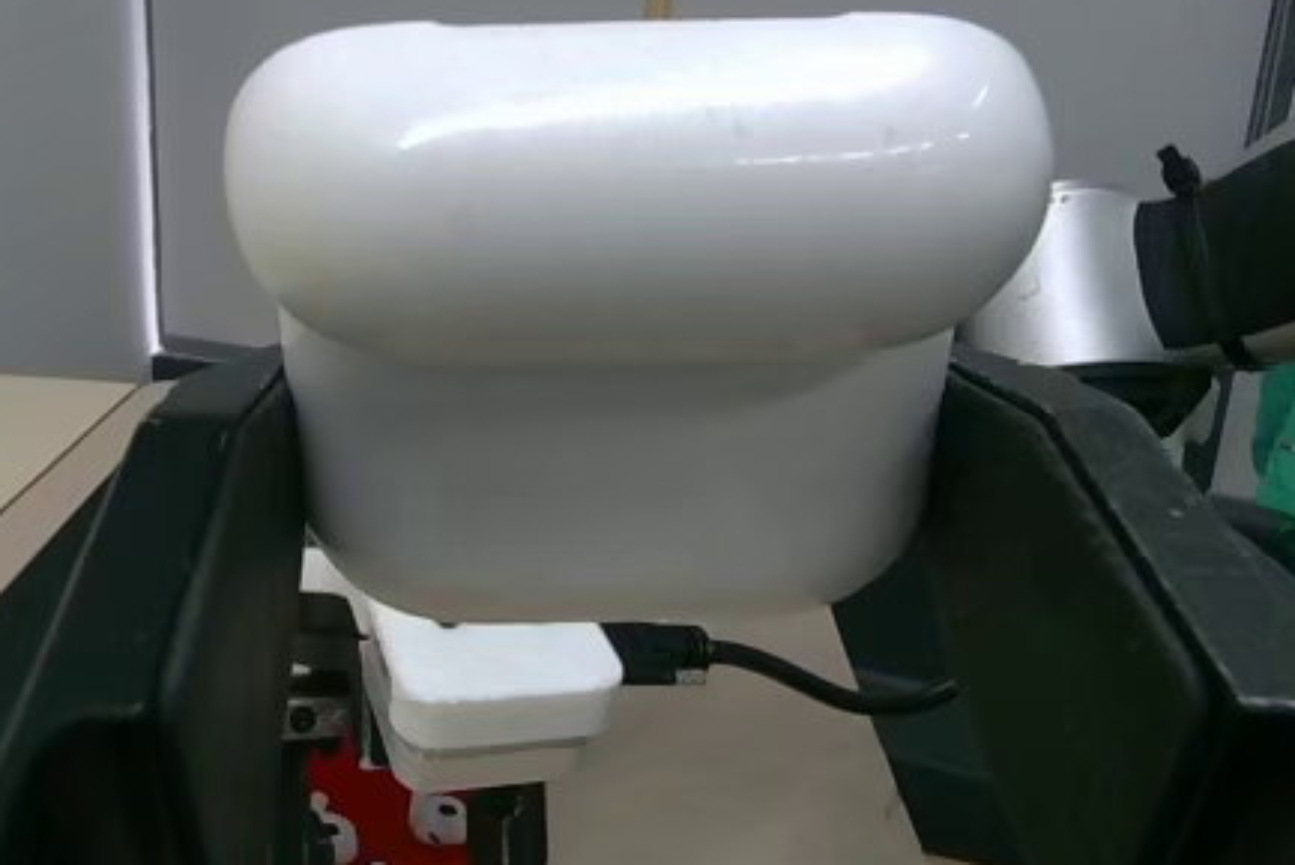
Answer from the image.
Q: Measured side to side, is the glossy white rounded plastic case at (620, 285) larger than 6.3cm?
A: no
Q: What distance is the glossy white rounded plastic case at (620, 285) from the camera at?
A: 7.3cm
